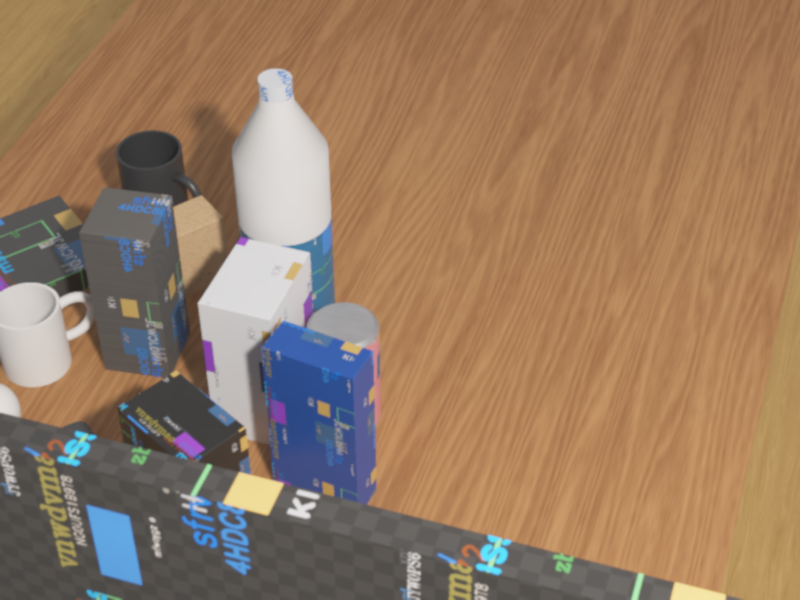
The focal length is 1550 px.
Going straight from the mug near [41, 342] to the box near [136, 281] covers 0.12 m.
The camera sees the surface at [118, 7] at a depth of 3.70 m.
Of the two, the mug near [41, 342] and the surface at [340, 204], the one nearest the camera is the mug near [41, 342].
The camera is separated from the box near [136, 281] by 1.44 m.
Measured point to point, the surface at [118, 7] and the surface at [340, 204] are 2.15 m apart.
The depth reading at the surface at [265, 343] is 1.30 m.
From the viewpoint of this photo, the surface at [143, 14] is 2.01 m away.
